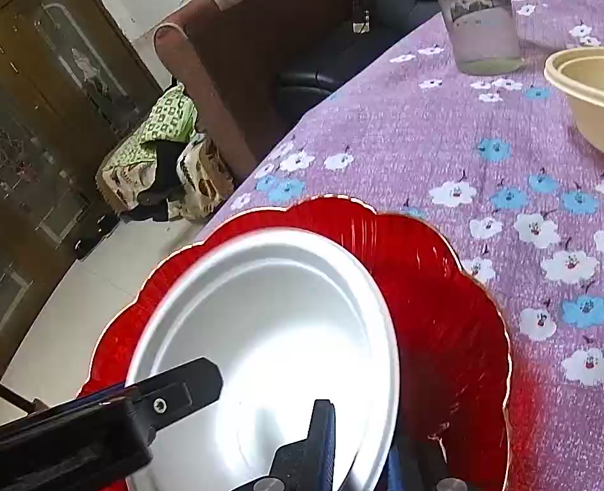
Relative to the camera, pixel x=465, y=156 sits at a depth of 24.0 centimeters.
The camera sees pixel x=535, y=238 at a depth of 17.5 centimeters.
From where the picture was taken, pixel x=72, y=181 is about 268.8 centimeters away.
The distance between the lens and pixel x=201, y=355 is 17.2 centimeters.
Pixel x=130, y=241 is at a depth of 231.5 centimeters.
